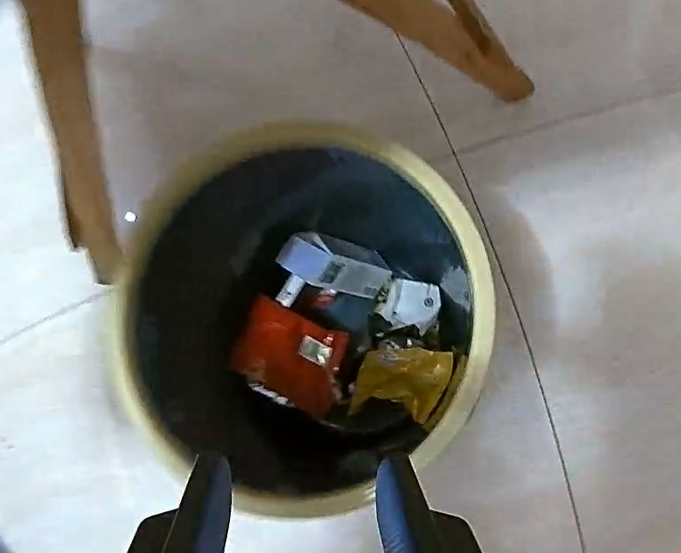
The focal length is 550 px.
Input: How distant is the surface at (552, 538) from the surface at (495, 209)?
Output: ~35.5 centimetres
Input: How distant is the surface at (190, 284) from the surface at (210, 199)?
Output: ~7.7 centimetres
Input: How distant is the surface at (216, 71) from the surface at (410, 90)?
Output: ~25.2 centimetres
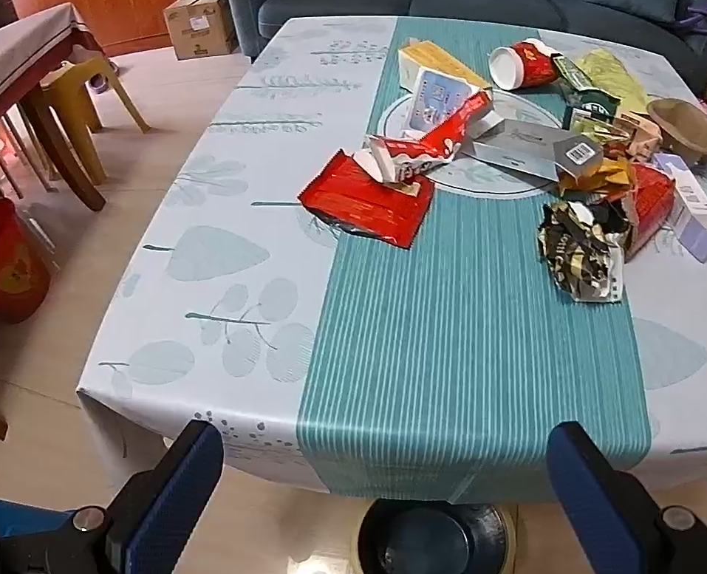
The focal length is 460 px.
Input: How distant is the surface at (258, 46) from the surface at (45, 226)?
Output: ~109.5 centimetres
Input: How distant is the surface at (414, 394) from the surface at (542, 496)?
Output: ~17.4 centimetres
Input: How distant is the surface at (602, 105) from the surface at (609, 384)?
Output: ~31.6 centimetres
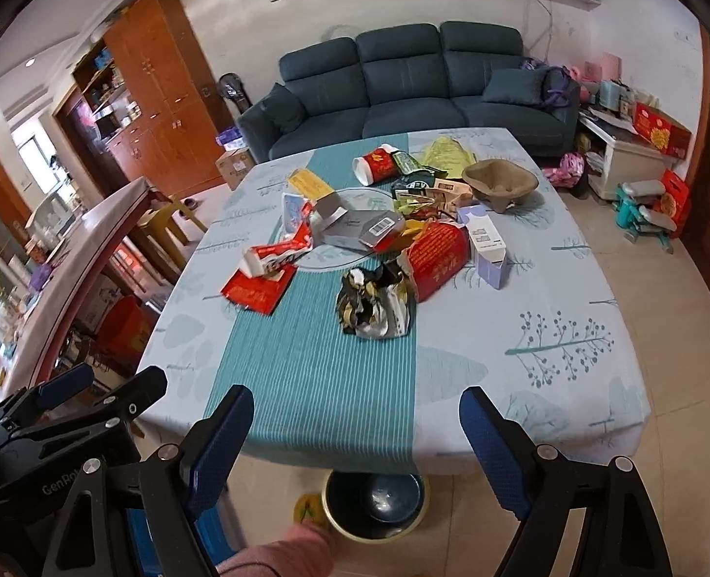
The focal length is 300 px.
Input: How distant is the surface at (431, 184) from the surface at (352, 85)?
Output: ~187.6 centimetres
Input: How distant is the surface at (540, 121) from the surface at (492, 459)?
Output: ~182.5 centimetres
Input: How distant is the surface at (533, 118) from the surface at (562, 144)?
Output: ~24.3 centimetres
